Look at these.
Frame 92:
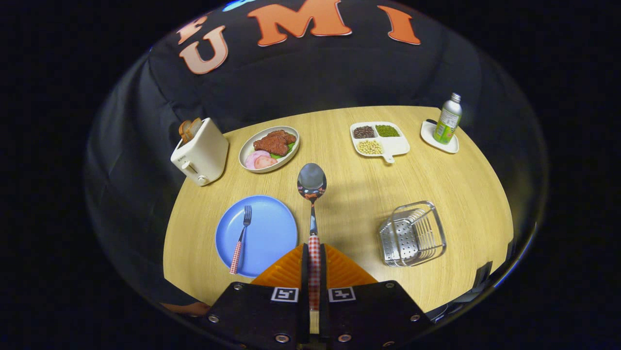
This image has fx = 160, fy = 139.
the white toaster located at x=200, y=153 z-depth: 36.0 centimetres.
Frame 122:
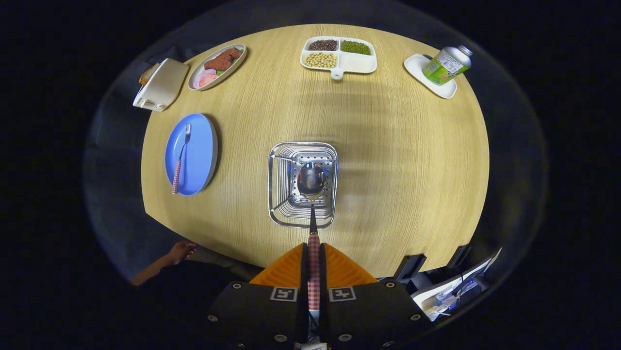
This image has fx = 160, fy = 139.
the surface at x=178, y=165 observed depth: 27.6 centimetres.
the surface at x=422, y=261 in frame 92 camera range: 21.0 centimetres.
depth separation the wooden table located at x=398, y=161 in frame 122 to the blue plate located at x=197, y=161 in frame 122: 4.3 centimetres.
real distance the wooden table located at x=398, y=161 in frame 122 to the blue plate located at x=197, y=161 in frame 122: 41.4 centimetres.
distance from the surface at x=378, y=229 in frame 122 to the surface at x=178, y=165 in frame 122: 46.7 centimetres.
